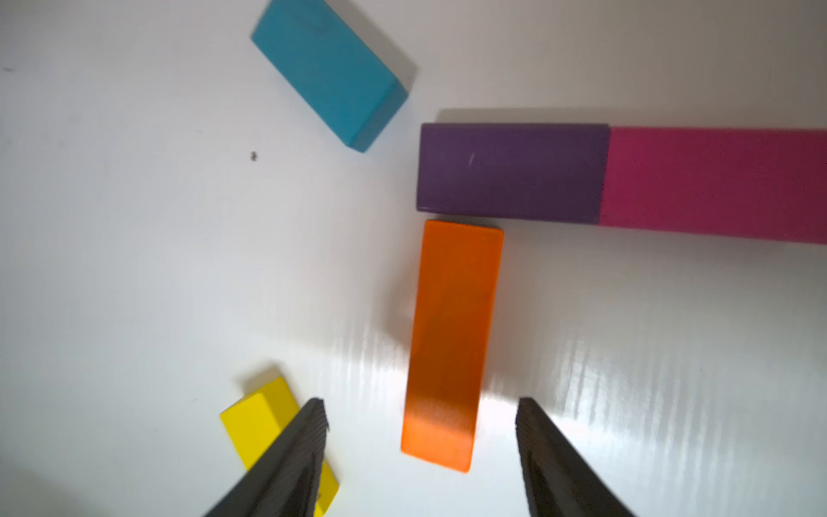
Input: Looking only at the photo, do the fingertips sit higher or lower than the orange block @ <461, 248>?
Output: lower
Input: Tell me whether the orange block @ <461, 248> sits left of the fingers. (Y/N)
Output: N
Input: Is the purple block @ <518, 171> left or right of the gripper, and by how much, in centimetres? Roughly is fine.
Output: right by 3 cm
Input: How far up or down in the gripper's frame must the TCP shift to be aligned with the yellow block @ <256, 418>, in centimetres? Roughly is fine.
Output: down by 3 cm
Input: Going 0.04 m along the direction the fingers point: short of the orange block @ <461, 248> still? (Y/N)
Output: N
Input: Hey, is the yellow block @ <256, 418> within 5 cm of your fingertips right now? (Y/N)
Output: N
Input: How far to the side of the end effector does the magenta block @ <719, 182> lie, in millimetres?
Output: right by 85 mm
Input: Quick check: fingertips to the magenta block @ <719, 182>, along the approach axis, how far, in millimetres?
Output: about 20 mm
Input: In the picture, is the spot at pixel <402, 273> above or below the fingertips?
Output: above
